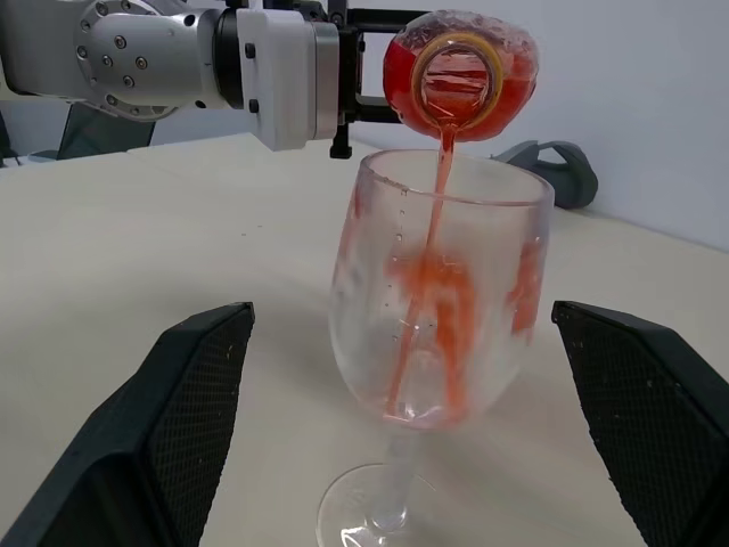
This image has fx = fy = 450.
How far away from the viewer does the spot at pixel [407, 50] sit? 16.4 cm
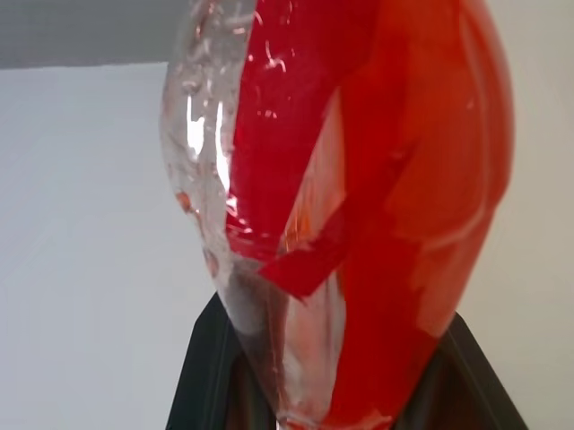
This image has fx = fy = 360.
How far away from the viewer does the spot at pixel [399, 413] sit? 6.8 cm
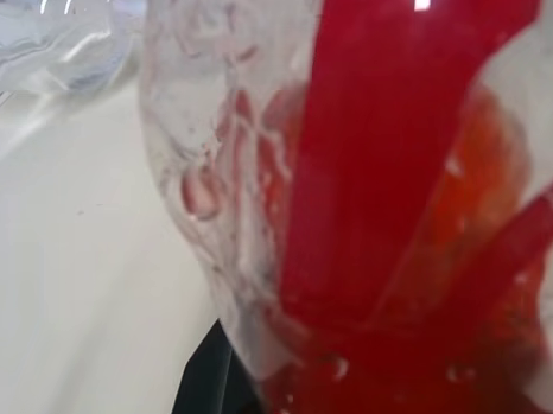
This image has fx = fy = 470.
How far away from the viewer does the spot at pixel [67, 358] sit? 15.6 cm
